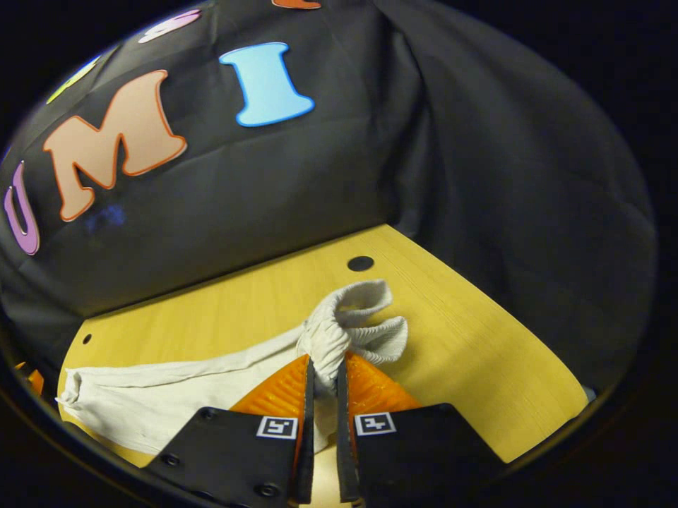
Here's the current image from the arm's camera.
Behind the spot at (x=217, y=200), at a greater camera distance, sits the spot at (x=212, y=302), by 6.8 centimeters.
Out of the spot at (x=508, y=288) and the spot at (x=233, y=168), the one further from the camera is the spot at (x=508, y=288).
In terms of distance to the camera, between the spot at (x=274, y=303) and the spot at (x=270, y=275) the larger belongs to the spot at (x=270, y=275).
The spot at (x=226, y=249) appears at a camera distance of 48.2 centimeters.
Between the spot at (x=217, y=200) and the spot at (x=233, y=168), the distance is 8.3 centimeters.
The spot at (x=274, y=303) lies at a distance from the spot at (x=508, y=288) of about 61.8 centimeters.
